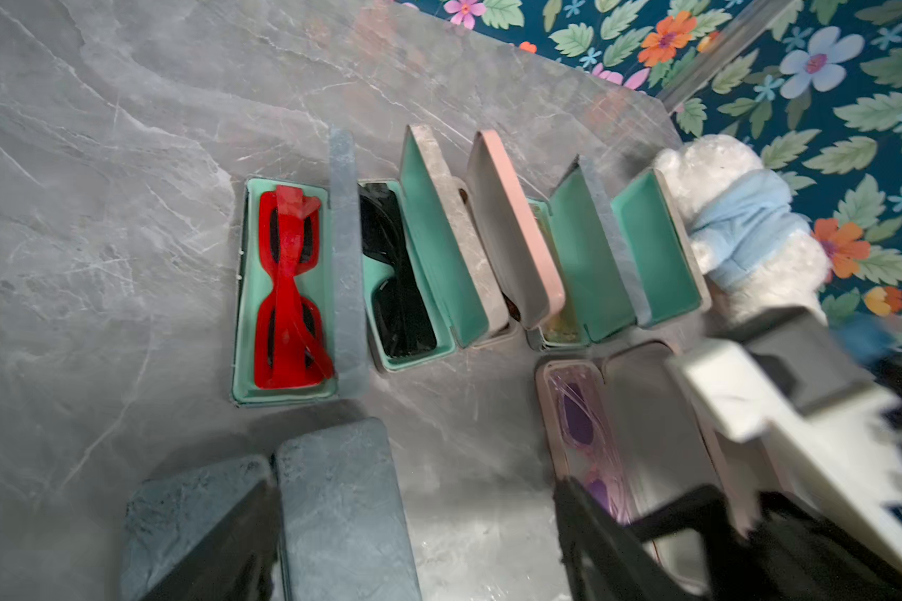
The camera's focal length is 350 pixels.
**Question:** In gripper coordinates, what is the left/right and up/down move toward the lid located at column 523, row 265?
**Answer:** Right by 75 mm, down by 22 mm.

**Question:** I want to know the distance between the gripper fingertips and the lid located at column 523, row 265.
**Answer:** 216 mm.

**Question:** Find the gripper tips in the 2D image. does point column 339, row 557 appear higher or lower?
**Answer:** Lower.

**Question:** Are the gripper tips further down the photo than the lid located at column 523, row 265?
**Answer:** Yes.

